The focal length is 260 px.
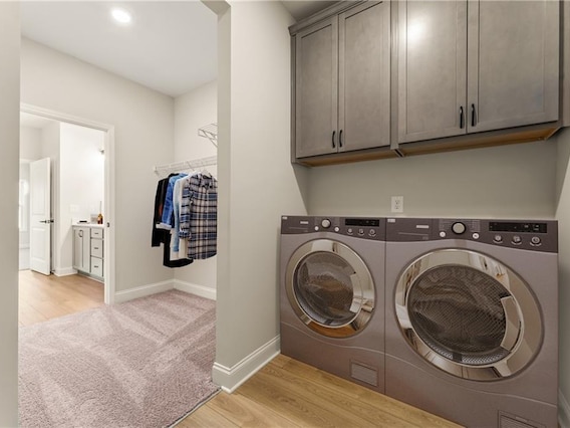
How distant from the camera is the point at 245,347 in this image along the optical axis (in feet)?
5.32

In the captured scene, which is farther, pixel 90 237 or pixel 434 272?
pixel 90 237

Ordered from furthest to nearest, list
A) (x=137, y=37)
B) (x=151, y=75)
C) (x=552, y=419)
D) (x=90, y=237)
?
(x=90, y=237) → (x=151, y=75) → (x=137, y=37) → (x=552, y=419)

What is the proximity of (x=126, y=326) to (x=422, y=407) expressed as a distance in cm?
234

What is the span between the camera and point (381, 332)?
1.48 meters

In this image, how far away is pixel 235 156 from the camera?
1533 millimetres

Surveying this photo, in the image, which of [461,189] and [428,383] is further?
[461,189]

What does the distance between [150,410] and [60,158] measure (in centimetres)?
445

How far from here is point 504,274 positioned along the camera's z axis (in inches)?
46.9

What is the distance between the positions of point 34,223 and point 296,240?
5387 mm

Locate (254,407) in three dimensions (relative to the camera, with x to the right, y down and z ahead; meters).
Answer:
(-0.16, 1.02, 1.37)

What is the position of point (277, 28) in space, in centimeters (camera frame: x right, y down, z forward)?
(-6, -135, 190)

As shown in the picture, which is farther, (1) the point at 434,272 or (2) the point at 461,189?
(2) the point at 461,189

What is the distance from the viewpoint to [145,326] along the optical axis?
2317 mm

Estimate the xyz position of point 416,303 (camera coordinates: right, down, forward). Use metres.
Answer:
(0.69, 0.47, 1.40)

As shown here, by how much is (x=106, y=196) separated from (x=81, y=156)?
2.26m

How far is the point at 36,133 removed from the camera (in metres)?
4.59

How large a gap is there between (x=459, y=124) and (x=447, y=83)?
241 mm

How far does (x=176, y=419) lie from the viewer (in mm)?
1267

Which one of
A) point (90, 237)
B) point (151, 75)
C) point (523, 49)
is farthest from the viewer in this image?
point (90, 237)

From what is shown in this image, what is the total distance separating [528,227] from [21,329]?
364 cm

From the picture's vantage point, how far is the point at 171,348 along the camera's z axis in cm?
194

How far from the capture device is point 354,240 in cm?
157
